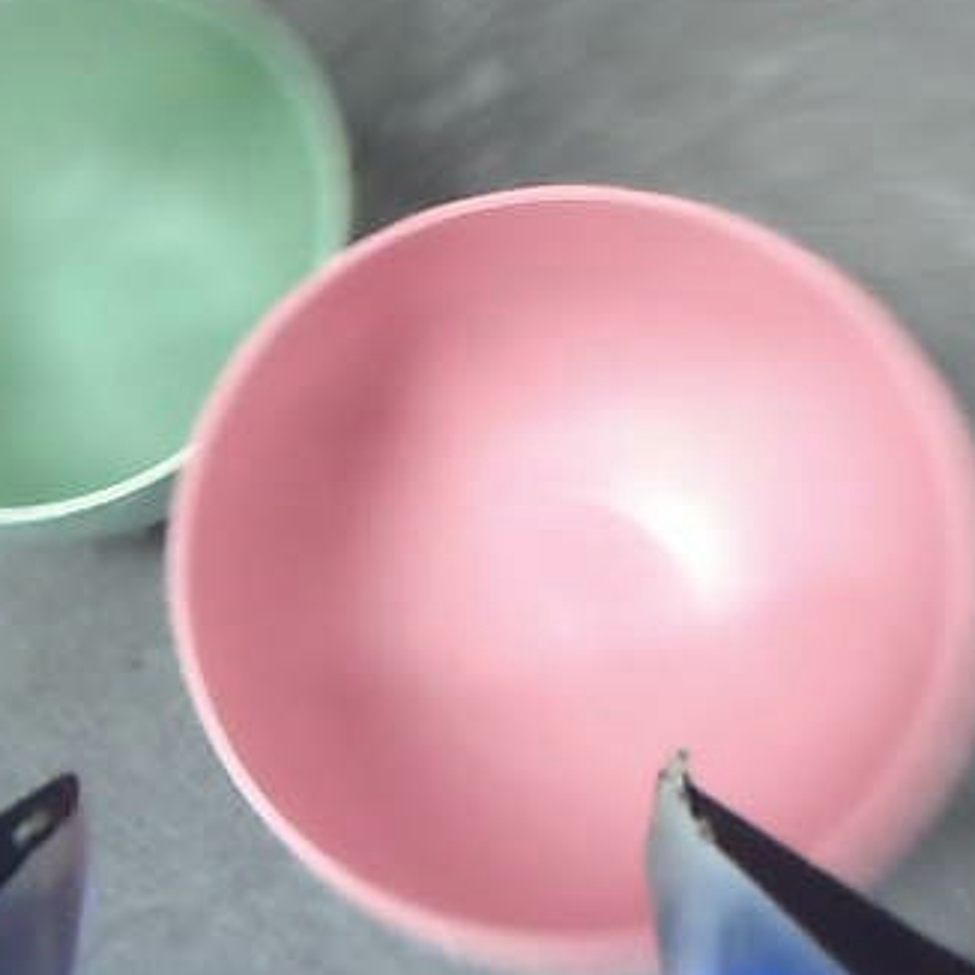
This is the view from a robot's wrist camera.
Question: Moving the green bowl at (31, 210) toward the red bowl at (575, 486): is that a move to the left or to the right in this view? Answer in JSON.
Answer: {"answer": "right"}

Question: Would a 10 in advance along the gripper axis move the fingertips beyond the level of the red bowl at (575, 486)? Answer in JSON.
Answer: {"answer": true}

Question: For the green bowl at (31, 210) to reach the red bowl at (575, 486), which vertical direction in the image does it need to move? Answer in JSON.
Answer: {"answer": "down"}

